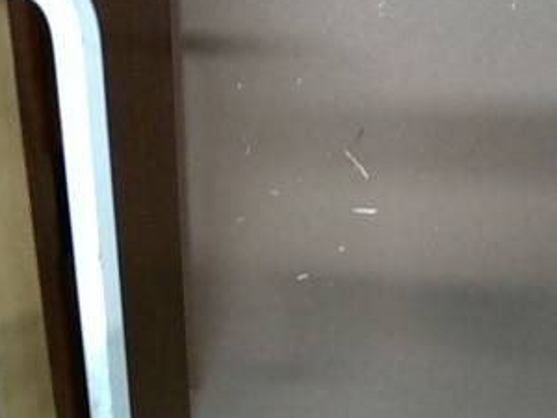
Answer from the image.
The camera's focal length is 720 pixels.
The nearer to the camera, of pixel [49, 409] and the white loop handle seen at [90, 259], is the white loop handle seen at [90, 259].
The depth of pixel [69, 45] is 17.6 centimetres.
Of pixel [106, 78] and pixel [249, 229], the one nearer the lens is pixel [106, 78].
